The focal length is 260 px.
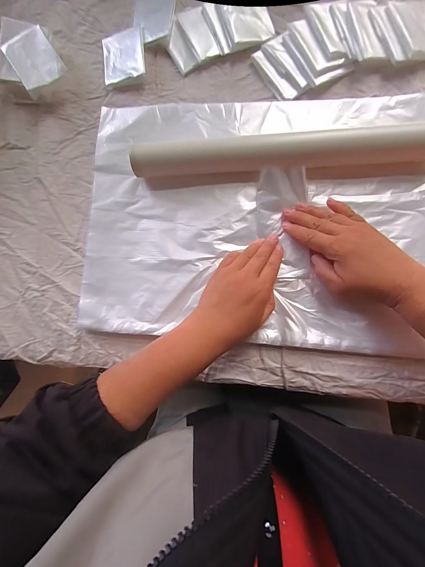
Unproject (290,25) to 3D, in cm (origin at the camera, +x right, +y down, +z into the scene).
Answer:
(10.4, -34.3, 34.2)

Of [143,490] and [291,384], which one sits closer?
[143,490]

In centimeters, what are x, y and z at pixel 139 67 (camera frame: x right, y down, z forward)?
(-10.3, -30.7, 36.5)

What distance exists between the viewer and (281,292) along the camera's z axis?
1.024 feet

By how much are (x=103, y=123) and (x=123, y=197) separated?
4.36 inches

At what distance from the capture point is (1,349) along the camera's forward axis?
36.9 cm

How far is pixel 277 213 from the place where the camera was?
324mm

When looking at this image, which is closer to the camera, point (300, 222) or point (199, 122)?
point (300, 222)

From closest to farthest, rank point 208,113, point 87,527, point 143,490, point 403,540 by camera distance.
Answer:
point 403,540 → point 87,527 → point 143,490 → point 208,113

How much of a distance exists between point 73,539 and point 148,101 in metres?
0.476

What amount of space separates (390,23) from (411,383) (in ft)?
1.451

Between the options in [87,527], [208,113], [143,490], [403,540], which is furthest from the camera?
[208,113]

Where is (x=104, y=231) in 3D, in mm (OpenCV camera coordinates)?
(-148, -71, 351)

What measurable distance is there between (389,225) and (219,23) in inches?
14.12

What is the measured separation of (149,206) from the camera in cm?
34.8

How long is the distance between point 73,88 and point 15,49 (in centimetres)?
7.6

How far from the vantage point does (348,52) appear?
331 mm

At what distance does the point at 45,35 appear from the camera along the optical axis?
1.199 ft

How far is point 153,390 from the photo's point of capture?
0.244 meters

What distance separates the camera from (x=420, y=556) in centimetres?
11.5

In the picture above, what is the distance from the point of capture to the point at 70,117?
1.259ft

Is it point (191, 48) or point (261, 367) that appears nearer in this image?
point (261, 367)

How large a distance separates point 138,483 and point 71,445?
0.065 metres
